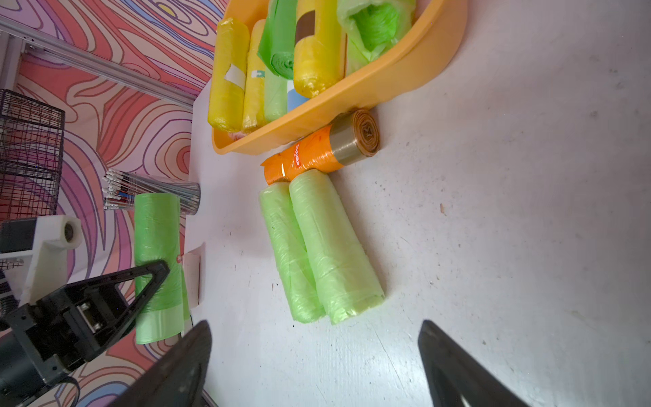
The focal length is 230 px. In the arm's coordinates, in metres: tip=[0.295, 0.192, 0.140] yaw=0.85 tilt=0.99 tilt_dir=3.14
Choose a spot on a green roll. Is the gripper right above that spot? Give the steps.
Green roll: at (349, 289)
Spot straight below the gripper: (430, 297)
Error right in the image ~ -0.048 m
Error up in the image ~ 0.006 m
Image right, in the arm's axes = (cos(yaw), sin(yaw)) = (cos(0.85), sin(0.85)) = (0.660, 0.751)
Image up, in the arm's axes = (-sin(yaw), cos(yaw)) = (-0.751, 0.660)
Move = error right * image right + error up * image up = -0.048 * (0.660, 0.751) + 0.006 * (-0.751, 0.660) = (-0.036, -0.032) m
New position = tip + move = (0.295, 0.192) + (-0.036, -0.032) = (0.259, 0.160) m
Distance to move = sqrt((-0.036)**2 + (-0.032)**2) = 0.048 m
Lined up (within 0.02 m)? 0.048 >= 0.02, so no
